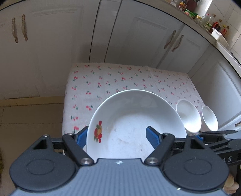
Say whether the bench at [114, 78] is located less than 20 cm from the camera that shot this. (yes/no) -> no
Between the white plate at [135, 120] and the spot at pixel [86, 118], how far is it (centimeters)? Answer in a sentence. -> Taking depth into account, the spot at pixel [86, 118] and the white plate at [135, 120] are 12.6 cm apart.
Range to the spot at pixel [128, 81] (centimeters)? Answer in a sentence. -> The spot at pixel [128, 81] lies at roughly 36.0 cm from the camera.
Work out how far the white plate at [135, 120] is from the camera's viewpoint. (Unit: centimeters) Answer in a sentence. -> The distance between the lens and the white plate at [135, 120] is 18.5 cm.
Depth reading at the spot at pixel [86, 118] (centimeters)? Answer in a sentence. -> From the viewpoint of this photo, the spot at pixel [86, 118] is 25.6 cm away.
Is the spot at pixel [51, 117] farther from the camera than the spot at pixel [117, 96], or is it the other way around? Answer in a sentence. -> Between the spot at pixel [117, 96] and the spot at pixel [51, 117], the one that lies farther from the camera is the spot at pixel [51, 117].
